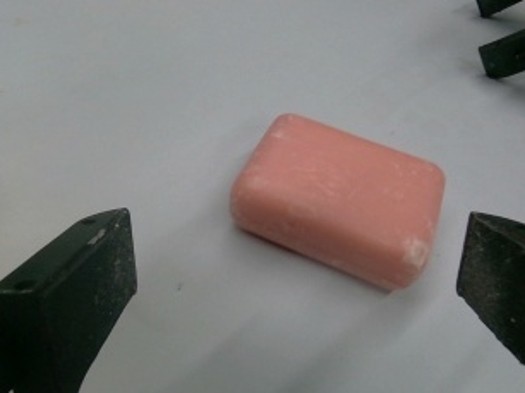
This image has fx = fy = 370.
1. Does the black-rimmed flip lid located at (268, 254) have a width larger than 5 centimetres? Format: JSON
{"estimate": null}
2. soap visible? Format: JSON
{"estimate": true}
